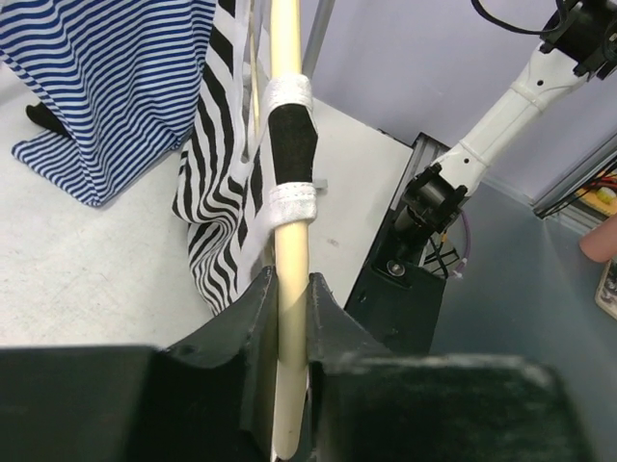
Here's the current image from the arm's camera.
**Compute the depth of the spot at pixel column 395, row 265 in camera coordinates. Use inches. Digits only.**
23.5

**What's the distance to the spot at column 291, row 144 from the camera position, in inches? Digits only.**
4.9

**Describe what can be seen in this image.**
A dark gripper at the bottom of the view is around a pale stick that has a black and white wrapping partway up. Behind it, striped fabric hangs or lies over a pale surface. On the right, a white and black robot arm stands on a dark base, with some wires and other items at the far edge.

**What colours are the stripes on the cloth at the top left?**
Blue and white

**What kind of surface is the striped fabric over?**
A pale, whitish flat surface

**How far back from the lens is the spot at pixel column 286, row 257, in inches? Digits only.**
5.0

